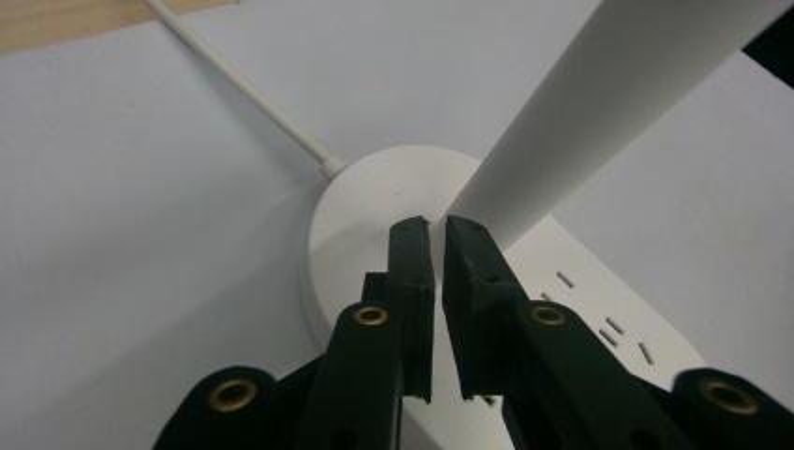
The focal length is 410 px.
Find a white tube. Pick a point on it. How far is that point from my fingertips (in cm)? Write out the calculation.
Where the fingertips would meet: pixel (431, 252), depth ≈ 11.4 cm
White tube: pixel (648, 45), depth ≈ 6.2 cm
Forward = object depth − fingertip depth = 6.2 − 11.4 = -5.2 cm
Right of the fingertips ≈ 2.9 cm
Down from the fingertips ≈ -3.5 cm
Total distance = √(forward² + right² + down²) = √((-5.2)² + 2.9² + (-3.5)²) = 6.9 cm
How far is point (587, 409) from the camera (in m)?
0.051
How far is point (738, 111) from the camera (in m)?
0.326
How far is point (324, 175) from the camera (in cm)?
16.5
